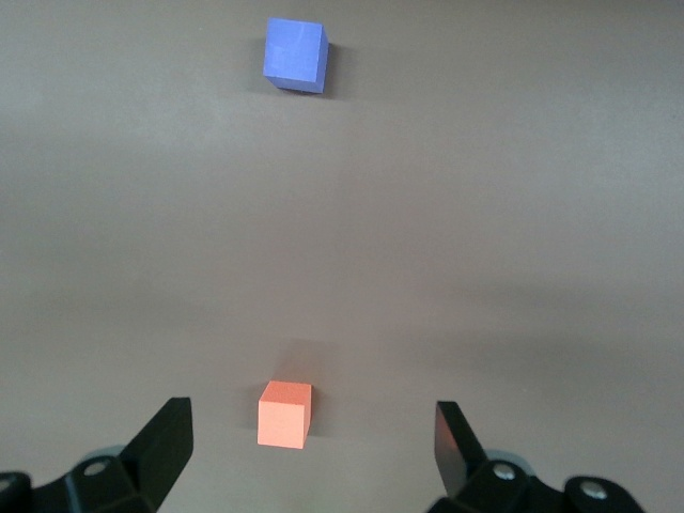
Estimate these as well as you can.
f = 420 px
Should the gripper translate right or left in the image frame to decrease separation from the orange block at [285, 401]?
Answer:
left
Tell me the move, in the camera's own directions (left/right, up/down, forward/back), that brings the blue block at [295, 61] to where the orange block at [285, 401] is. Report lengths in millimeters. Count right and up and forward as positive.
Answer:
[-23, -401, 93]
